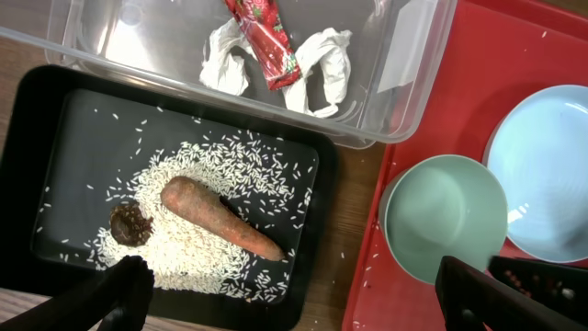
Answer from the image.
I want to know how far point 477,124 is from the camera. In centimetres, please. 31.6 centimetres
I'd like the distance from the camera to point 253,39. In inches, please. 10.3 inches
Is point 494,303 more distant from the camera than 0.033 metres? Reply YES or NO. YES
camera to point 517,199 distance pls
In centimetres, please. 32.2 centimetres
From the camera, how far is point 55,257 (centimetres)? 27.8 centimetres
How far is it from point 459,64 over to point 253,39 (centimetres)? 21.7 centimetres
